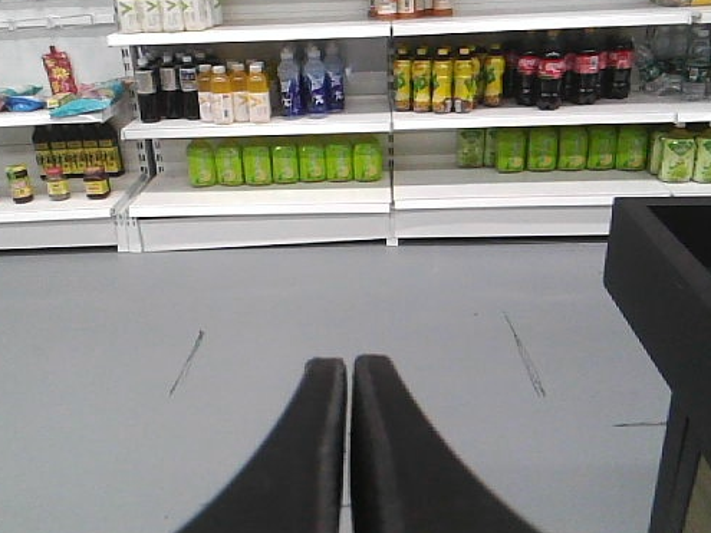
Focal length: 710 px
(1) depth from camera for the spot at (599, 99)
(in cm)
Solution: ~241.9 cm
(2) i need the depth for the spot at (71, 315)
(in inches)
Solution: ~82.0 in
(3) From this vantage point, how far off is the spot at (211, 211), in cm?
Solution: ~237.8 cm
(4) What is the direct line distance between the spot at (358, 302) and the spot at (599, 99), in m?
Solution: ~1.112 m
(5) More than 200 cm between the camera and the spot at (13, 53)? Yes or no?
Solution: Yes
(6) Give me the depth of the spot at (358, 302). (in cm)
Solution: ~209.0 cm
